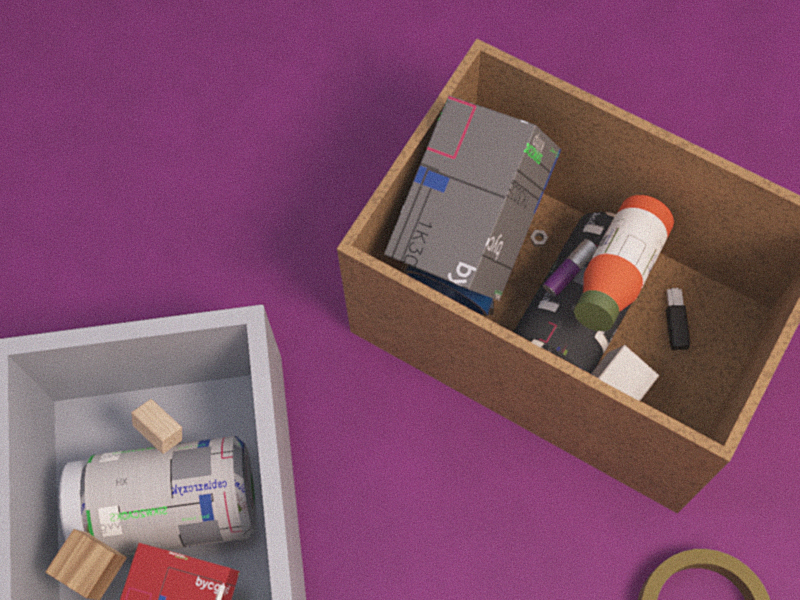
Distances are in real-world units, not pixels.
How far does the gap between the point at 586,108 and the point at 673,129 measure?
20.5cm

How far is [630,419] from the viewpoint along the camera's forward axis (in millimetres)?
802

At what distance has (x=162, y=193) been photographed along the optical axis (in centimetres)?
103.8

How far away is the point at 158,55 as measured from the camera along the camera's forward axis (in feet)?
3.58

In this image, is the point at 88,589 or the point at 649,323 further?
the point at 649,323

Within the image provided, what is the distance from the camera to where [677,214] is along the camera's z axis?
0.94 m

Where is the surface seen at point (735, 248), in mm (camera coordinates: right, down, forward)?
(264, -41, 932)

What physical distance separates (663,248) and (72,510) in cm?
51.7

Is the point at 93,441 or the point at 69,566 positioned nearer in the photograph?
the point at 69,566

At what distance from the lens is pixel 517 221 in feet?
2.83

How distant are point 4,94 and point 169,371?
0.33 metres

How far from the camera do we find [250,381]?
0.97 meters

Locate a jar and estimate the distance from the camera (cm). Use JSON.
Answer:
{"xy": [162, 496], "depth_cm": 85.8}

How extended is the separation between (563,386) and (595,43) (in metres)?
0.40

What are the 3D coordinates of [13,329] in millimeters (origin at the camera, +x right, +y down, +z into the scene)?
(-324, 25, 993)

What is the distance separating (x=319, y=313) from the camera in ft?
3.26

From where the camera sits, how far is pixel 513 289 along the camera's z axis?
995mm

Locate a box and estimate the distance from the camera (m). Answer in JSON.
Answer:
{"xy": [474, 197], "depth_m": 0.829}

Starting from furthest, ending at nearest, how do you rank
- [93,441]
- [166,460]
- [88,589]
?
1. [93,441]
2. [166,460]
3. [88,589]
